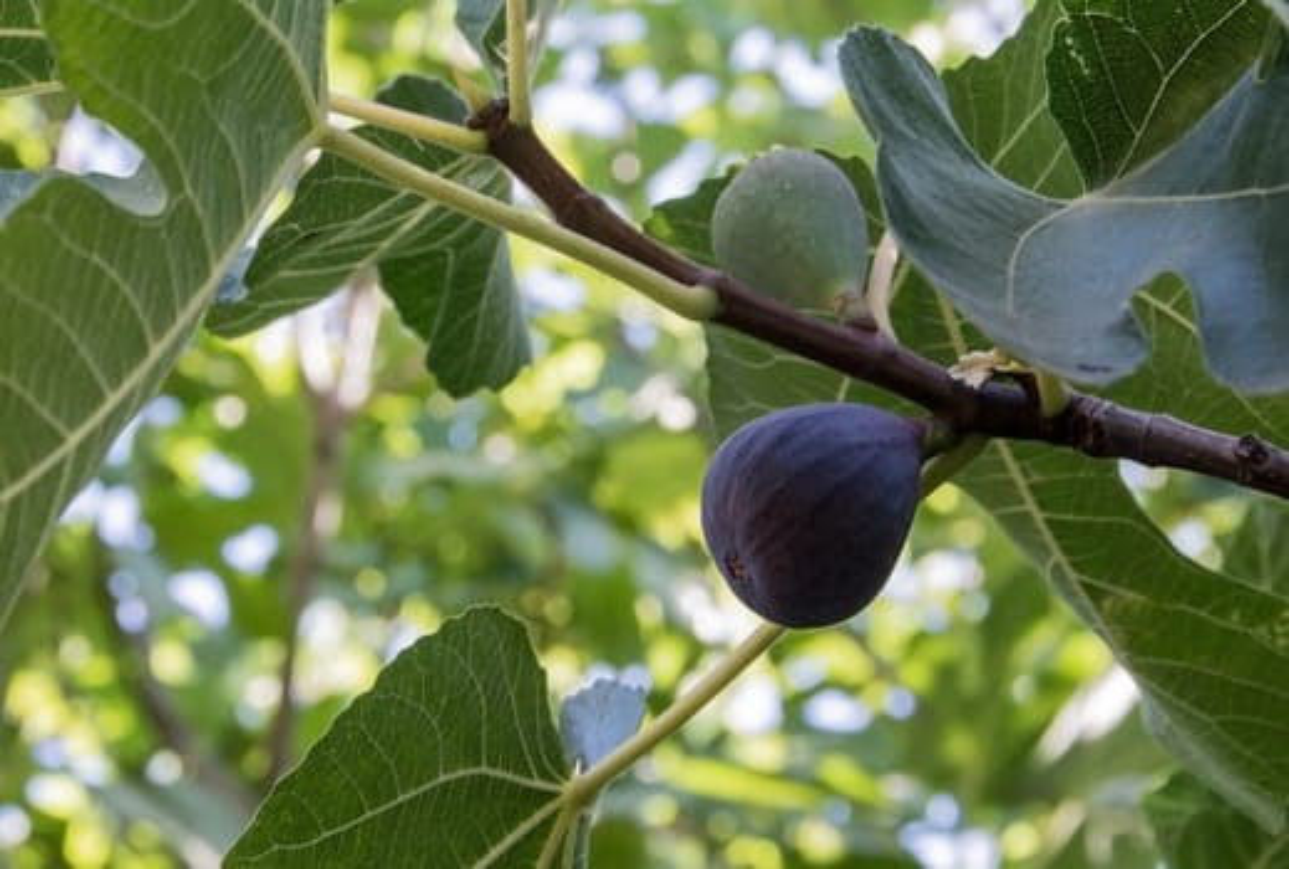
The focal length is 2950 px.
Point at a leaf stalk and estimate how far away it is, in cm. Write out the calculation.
Position in the image: (522, 227)
Edge pixels: (324, 132), (716, 306)
Apparent span = √((716 − 324)² + (306 − 132)²) = 429 px
True span ≈ 8.3 cm
Distance = focal length × true span ÷ apparent span = 2950 × 8.3 ÷ 429 = 57.1 cm
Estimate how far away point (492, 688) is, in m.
0.668
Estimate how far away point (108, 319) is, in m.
0.515
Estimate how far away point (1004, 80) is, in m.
0.684
